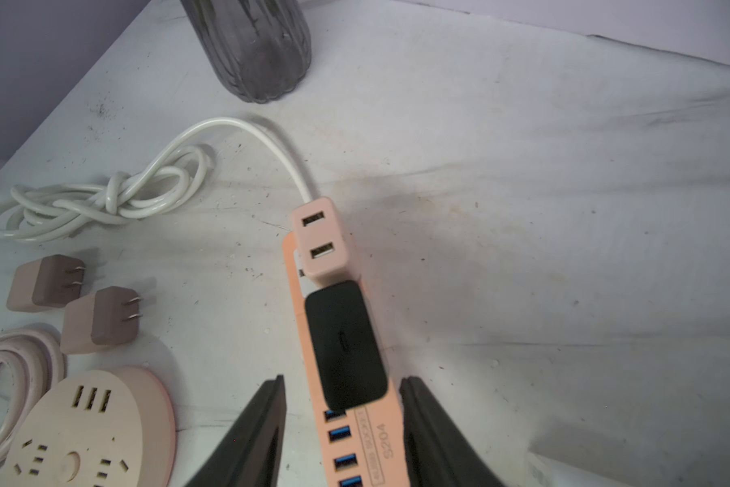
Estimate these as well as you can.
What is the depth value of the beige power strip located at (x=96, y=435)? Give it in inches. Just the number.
7.1
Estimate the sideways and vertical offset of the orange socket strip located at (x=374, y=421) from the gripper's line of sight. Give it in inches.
0.8 right and 2.6 down
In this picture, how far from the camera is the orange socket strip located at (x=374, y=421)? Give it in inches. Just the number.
6.0
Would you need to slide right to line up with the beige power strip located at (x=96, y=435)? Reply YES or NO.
NO
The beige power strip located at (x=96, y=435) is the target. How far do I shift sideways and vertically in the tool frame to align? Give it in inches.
6.4 left and 4.0 down
